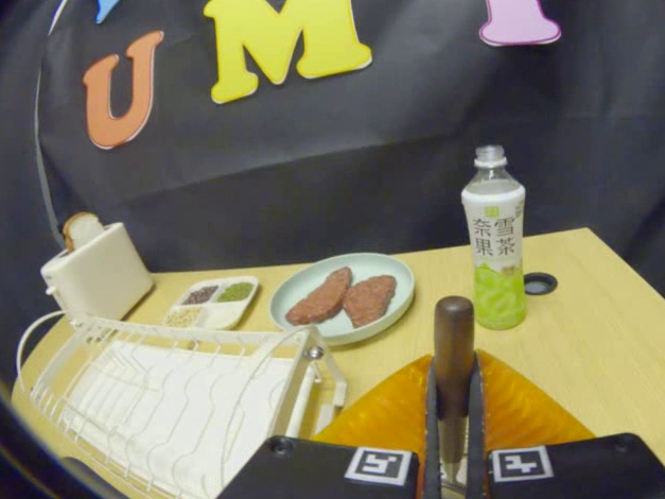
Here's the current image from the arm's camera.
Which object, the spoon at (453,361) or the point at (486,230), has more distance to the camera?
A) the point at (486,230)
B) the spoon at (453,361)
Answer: A
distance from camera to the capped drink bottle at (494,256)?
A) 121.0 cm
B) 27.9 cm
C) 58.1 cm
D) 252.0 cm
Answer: B
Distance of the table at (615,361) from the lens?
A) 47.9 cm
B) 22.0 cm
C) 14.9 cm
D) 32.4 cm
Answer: B
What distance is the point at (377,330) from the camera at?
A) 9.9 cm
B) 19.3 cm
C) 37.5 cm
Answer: C
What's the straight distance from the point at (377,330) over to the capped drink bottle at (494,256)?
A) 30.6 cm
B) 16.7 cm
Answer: B
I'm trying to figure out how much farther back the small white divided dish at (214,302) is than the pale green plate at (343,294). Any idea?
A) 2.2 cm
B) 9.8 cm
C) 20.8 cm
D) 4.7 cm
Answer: B
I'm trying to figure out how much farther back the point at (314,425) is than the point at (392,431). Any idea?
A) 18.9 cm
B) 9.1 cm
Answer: A
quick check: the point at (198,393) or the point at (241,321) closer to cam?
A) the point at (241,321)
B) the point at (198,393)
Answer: B
